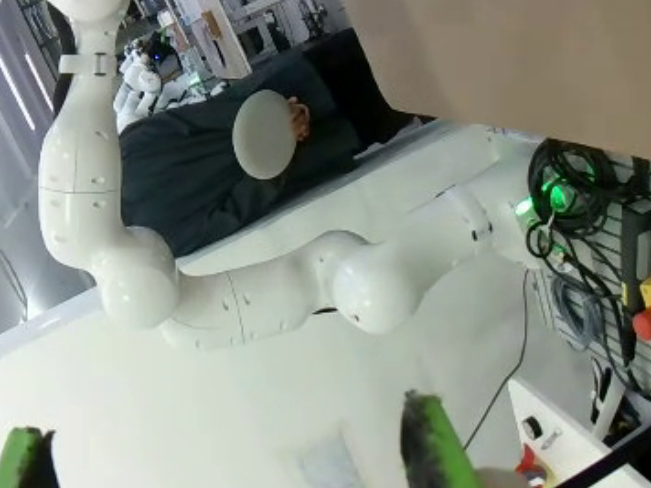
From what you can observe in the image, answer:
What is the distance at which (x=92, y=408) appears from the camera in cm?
157.5

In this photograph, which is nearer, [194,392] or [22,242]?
[194,392]

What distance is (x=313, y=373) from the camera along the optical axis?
168.8 centimetres

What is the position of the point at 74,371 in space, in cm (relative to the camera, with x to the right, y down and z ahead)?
(-63.2, 32.8, 155.3)

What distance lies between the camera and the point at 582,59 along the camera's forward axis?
589 millimetres

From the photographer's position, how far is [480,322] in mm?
1731

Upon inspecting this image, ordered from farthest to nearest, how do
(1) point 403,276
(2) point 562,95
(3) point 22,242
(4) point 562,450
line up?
1. (3) point 22,242
2. (4) point 562,450
3. (1) point 403,276
4. (2) point 562,95

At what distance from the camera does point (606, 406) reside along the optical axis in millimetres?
1106

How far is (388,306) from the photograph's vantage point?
91.0cm

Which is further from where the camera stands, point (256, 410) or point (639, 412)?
point (256, 410)

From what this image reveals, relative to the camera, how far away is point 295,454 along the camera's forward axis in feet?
5.64

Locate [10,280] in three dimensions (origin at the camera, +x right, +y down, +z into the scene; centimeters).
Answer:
(-196.4, 23.0, 376.2)

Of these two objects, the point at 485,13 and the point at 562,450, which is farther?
the point at 562,450

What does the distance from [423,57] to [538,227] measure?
0.31m

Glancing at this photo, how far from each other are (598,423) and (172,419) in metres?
1.04

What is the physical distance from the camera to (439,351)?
173.3cm

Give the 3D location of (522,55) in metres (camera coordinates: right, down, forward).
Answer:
(0.219, -0.204, 0.679)

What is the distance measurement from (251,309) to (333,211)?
0.83 m

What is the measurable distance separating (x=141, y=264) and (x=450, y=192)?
0.47 metres

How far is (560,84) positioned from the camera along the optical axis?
645 mm

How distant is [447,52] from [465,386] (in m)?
1.17

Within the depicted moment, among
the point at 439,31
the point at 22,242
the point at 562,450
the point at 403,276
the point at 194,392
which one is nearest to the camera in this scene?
the point at 439,31

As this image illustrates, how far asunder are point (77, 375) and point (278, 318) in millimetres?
843
